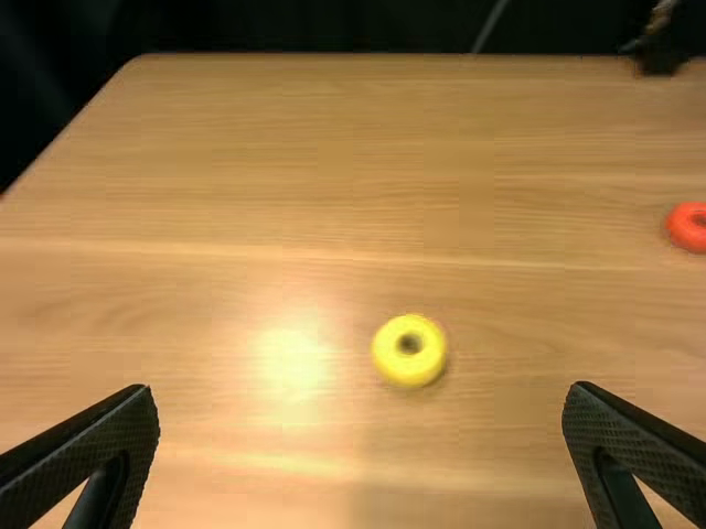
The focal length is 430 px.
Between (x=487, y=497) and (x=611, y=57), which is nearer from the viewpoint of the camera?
(x=487, y=497)

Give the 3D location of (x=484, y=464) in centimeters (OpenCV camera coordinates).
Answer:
(7.5, 11.8, 25.0)

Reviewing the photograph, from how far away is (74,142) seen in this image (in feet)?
1.558

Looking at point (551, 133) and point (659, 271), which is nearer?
point (659, 271)

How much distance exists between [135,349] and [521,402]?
267mm

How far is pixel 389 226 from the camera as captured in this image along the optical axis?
1.225 ft

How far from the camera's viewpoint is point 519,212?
0.379 m

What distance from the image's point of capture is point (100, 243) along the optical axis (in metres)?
0.376

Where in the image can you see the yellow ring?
[429, 364]

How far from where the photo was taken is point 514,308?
12.47 inches

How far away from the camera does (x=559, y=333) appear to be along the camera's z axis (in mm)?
302

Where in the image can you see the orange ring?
[683, 227]

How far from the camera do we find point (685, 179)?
1.302 ft

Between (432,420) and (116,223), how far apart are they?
1.058 feet

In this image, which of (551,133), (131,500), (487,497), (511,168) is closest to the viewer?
(131,500)

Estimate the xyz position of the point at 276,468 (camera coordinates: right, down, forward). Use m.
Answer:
(-0.047, 0.122, 0.253)

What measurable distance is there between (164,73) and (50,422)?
462 mm

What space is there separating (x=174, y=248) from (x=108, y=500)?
0.326 metres

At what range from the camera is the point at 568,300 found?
319 millimetres
